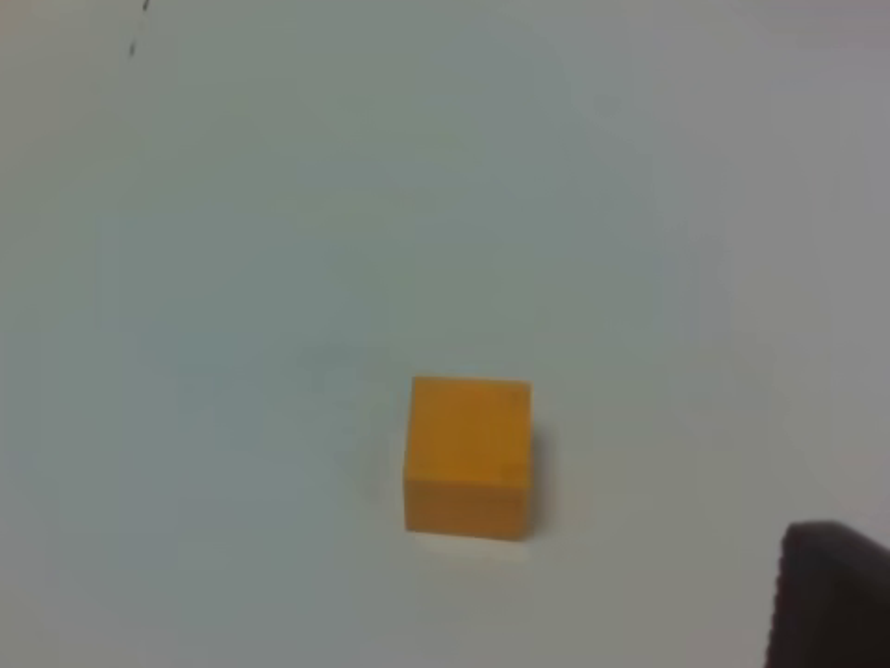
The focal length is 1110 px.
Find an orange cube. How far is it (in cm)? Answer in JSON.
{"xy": [468, 455], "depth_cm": 36.3}
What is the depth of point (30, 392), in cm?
43.8
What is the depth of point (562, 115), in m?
0.501
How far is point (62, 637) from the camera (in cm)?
37.3
